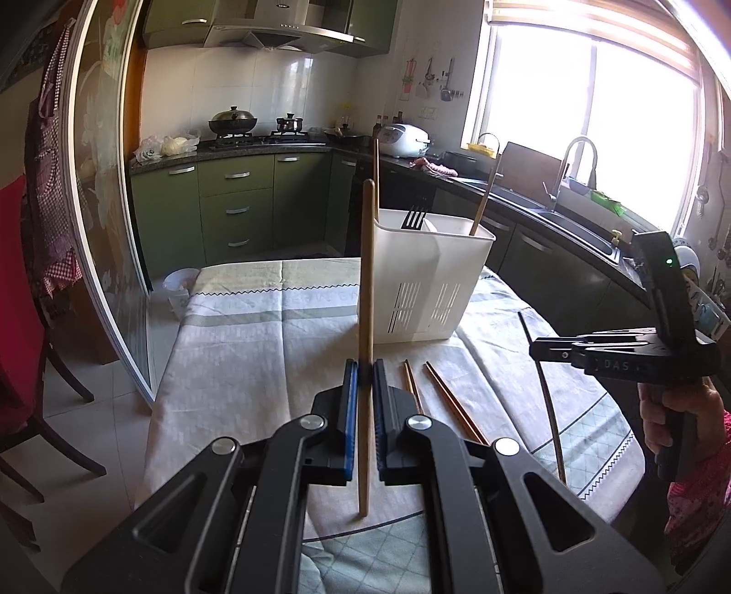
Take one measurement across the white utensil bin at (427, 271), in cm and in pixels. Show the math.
Real span ~ 16.2 cm
Edges: (432, 339), (435, 214)
Span in pixels = sqrt((435 - 432)**2 + (339 - 214)**2) = 125 px
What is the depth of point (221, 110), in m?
1.463
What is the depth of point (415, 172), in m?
1.164
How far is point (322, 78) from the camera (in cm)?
173.8
